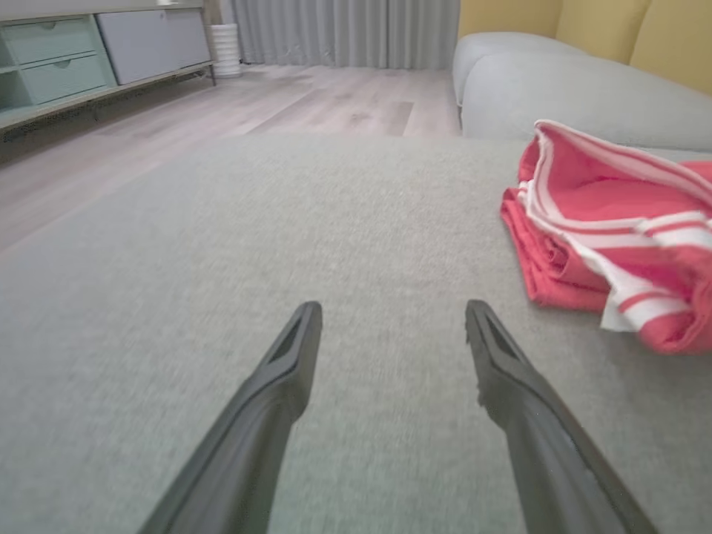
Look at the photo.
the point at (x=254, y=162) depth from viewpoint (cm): 38
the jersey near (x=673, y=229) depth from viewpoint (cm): 13
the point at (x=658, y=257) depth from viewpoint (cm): 14
